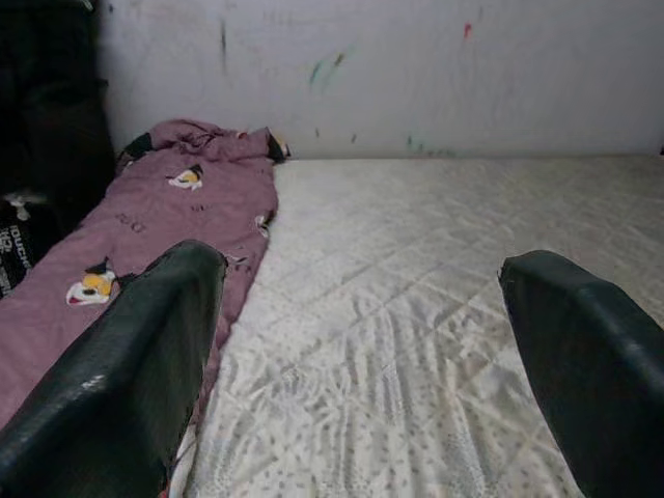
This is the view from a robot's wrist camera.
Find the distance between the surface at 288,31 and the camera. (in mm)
I'd say 1254mm.
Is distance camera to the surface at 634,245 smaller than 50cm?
No
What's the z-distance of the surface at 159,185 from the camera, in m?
I'd estimate 1.087m.
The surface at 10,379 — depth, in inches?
Close to 22.1in.
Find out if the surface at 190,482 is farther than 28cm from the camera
Yes
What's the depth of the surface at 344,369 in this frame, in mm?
The depth is 599mm.
